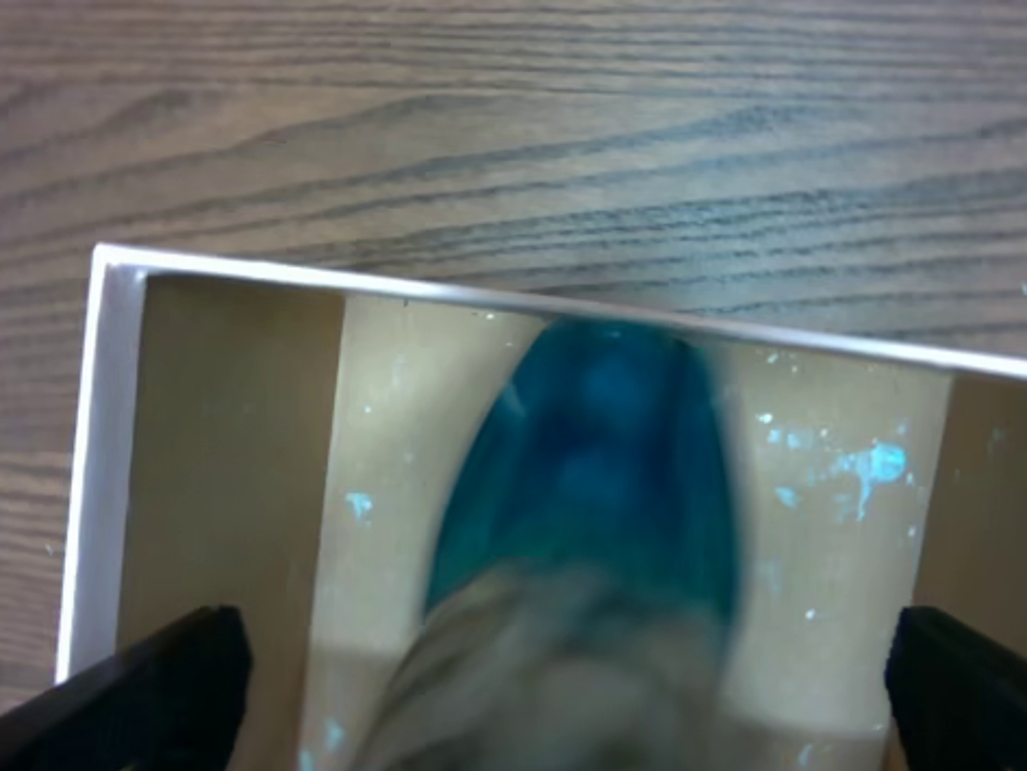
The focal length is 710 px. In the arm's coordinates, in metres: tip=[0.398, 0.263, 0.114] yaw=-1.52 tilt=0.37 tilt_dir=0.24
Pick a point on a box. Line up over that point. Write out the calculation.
Box: pixel (292, 383)
Spot straight below the gripper: (588, 476)
Offset right in the picture ≈ -0.079 m
Offset up in the picture ≈ 0.029 m
Picture right, in the arm's axes = (cos(yaw), sin(yaw)) = (cos(-1.52), sin(-1.52)) = (0.051, -0.999)
Picture up, in the arm's axes = (-sin(yaw), cos(yaw)) = (0.999, 0.051)
Move = offset right * picture right + offset up * picture up = -0.079 * (0.051, -0.999) + 0.029 * (0.999, 0.051) = (0.025, 0.080) m
New position = tip + move = (0.398, 0.263) + (0.025, 0.080) = (0.423, 0.343) m
Length of the move = sqrt(0.025^2 + 0.080^2) = 0.084 m
Lined up to begin with (within 0.02 m)? 0.084 >= 0.02, so no
